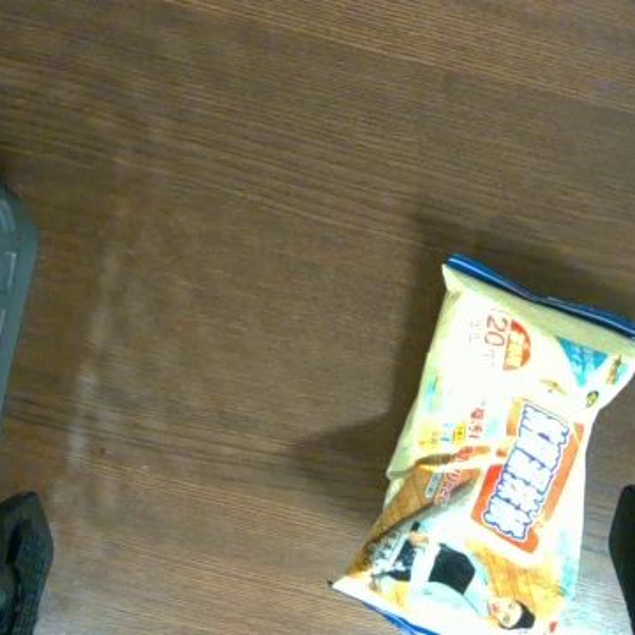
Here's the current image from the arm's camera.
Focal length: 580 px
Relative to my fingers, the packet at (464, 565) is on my right.
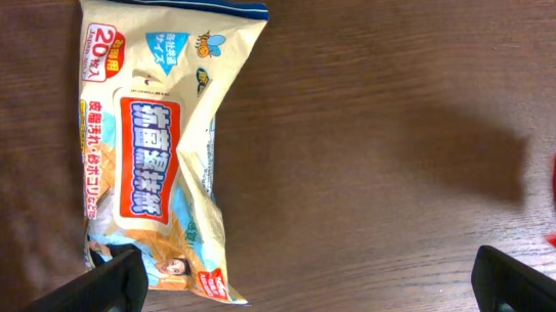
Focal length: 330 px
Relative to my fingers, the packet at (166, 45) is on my left.
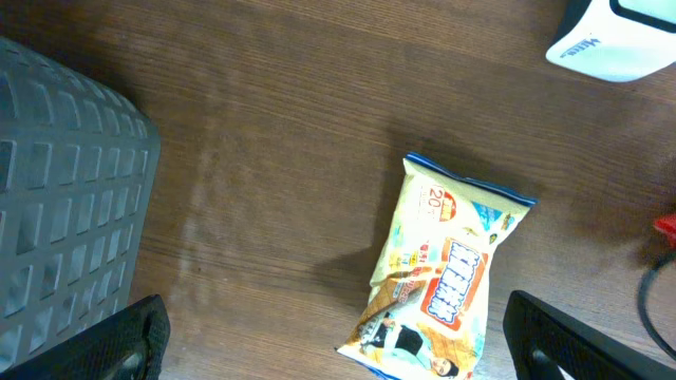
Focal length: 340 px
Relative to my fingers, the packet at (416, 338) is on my right.
